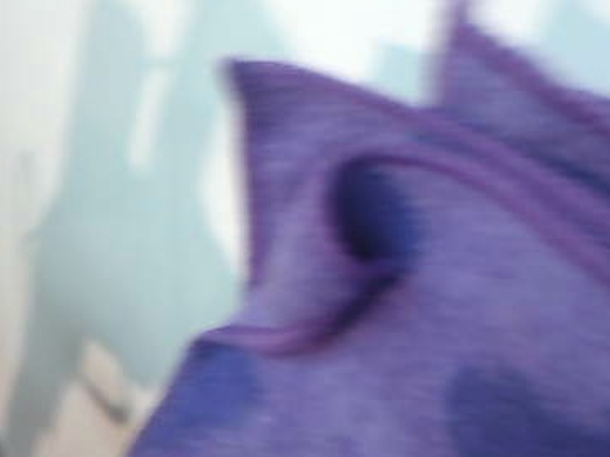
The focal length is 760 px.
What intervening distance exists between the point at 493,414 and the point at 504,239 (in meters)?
0.03

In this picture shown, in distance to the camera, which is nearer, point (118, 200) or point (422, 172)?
point (422, 172)

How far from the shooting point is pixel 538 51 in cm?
13.5

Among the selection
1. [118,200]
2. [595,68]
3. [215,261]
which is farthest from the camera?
[118,200]

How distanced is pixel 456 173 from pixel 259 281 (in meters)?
0.06

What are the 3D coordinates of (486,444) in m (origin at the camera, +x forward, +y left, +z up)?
(0.129, -0.030, -0.036)

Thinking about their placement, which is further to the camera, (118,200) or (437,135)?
(118,200)

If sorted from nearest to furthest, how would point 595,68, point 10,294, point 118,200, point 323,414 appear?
point 595,68 < point 323,414 < point 118,200 < point 10,294

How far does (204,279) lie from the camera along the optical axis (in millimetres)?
237

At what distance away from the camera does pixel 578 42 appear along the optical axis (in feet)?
0.42

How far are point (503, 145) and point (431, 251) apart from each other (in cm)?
2.5

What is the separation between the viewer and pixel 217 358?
190 millimetres

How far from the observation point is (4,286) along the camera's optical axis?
1.381 feet

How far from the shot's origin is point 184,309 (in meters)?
0.25

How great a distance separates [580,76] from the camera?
128 millimetres

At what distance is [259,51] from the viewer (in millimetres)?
210

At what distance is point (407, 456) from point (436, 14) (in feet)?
0.29

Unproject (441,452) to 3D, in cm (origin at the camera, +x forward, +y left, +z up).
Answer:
(13.7, -2.4, -4.0)

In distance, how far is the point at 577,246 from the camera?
114mm

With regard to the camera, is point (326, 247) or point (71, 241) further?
point (71, 241)

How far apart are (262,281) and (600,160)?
0.08 meters

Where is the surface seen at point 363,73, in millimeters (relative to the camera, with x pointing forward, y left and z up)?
(174, -13, 36)

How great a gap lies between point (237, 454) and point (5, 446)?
28.2 centimetres
